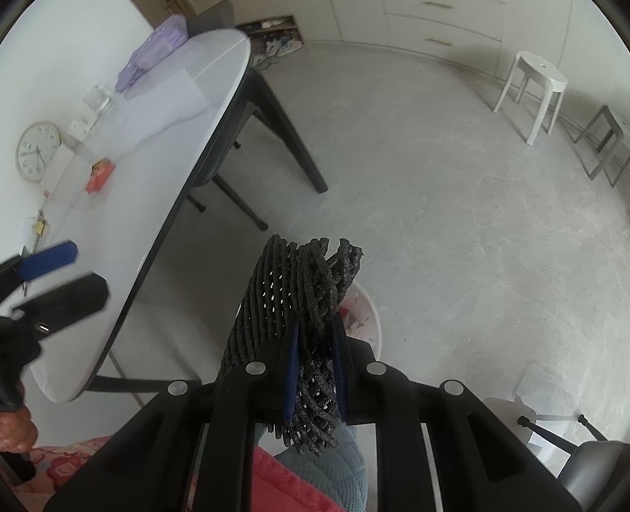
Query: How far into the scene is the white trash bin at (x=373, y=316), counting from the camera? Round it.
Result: 0.37m.
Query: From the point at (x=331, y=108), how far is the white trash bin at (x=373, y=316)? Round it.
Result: Roughly 1.27m.
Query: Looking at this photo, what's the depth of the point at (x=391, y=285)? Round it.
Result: Close to 0.88m.
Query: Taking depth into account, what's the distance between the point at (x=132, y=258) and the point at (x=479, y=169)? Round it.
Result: My estimate is 1.24m.
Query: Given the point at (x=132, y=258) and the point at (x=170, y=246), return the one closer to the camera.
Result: The point at (x=132, y=258) is closer.
